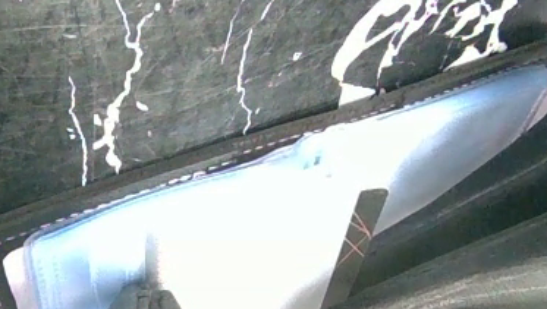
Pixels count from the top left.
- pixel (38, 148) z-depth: 10.5 centimetres
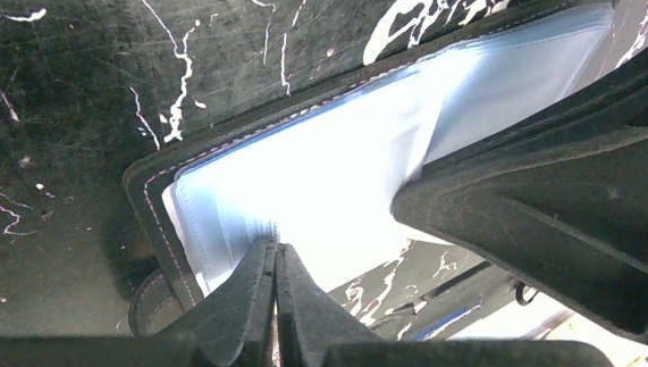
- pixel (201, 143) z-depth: 11.1 centimetres
